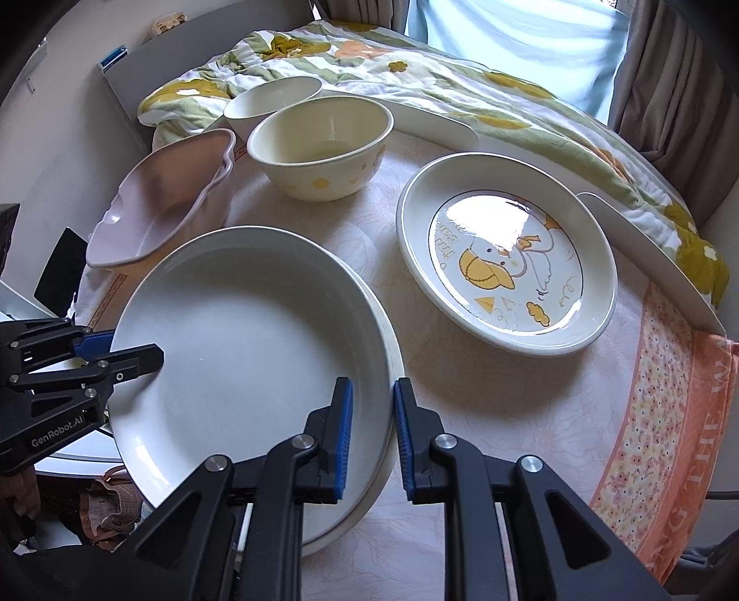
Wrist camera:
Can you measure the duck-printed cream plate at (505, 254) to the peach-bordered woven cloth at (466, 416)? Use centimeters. 12.0 cm
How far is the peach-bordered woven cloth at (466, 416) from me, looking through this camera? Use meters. 0.152 m
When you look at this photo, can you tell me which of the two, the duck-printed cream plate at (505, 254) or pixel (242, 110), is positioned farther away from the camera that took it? pixel (242, 110)
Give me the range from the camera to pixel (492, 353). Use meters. 0.166 m
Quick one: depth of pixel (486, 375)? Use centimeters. 16.1 cm
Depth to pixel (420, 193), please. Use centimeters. 19.1 cm
